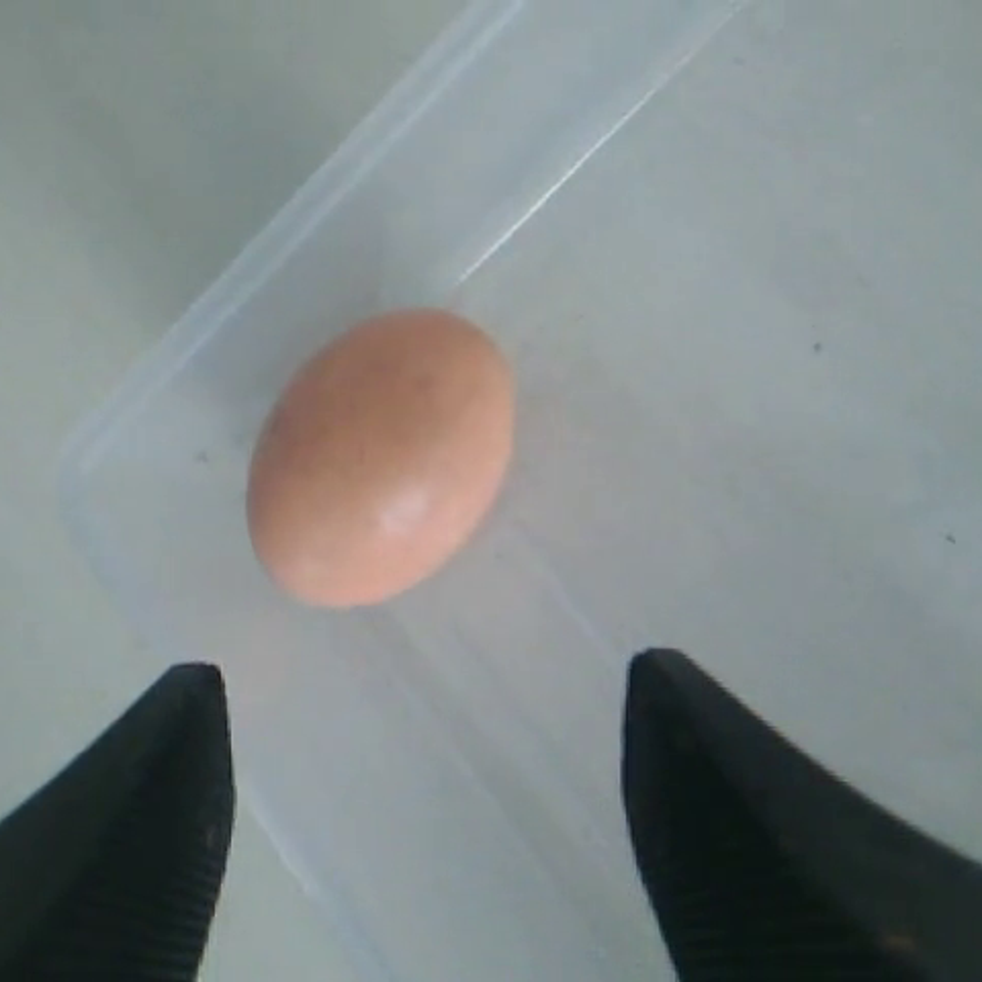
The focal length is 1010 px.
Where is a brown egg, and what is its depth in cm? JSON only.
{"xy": [381, 455], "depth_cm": 16.5}
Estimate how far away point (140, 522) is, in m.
0.236
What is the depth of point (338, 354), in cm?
17.6
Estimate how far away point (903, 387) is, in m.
0.178
